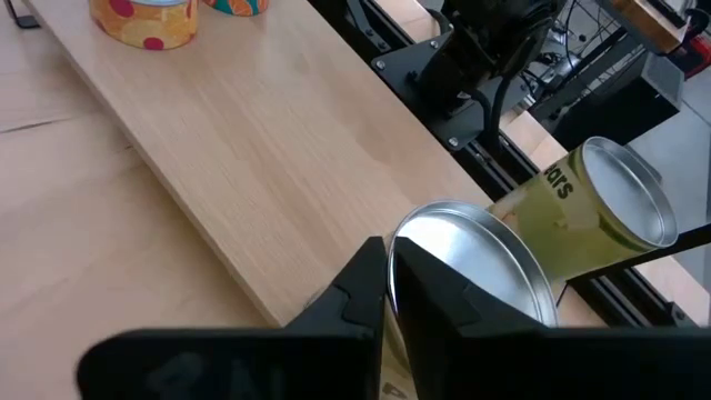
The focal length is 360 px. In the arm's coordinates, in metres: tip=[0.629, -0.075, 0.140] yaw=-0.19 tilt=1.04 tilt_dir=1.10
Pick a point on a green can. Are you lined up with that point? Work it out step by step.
Green can: pixel (589, 215)
Going straight down, the gripper lands at: (296, 336)
Offset right in the image ≈ 0.121 m
Offset up in the image ≈ 0.052 m
Image right, in the arm's axes = (cos(yaw), sin(yaw)) = (cos(-0.19), sin(-0.19)) = (0.982, -0.189)
Image up, in the arm's axes = (-sin(yaw), cos(yaw)) = (0.189, 0.982)
Move = offset right * image right + offset up * image up = 0.121 * (0.982, -0.189) + 0.052 * (0.189, 0.982) = (0.129, 0.028) m
Goal = tip + move = (0.629, -0.075) + (0.129, 0.028) = (0.758, -0.047) m
Distance to move = sqrt(0.129^2 + 0.028^2) = 0.132 m
Lined up (within 0.02 m)? 0.132 >= 0.02, so no
